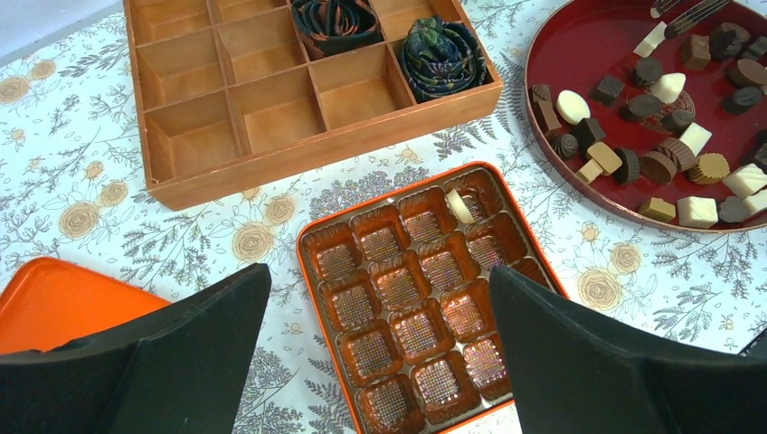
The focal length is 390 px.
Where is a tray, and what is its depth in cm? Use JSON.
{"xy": [398, 262], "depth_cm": 34.5}
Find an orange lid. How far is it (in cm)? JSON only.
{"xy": [62, 302], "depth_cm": 35.5}
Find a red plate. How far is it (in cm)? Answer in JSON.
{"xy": [587, 40], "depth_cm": 44.5}
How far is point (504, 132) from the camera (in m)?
0.409
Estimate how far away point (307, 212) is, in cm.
38.3
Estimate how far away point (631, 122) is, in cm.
40.4
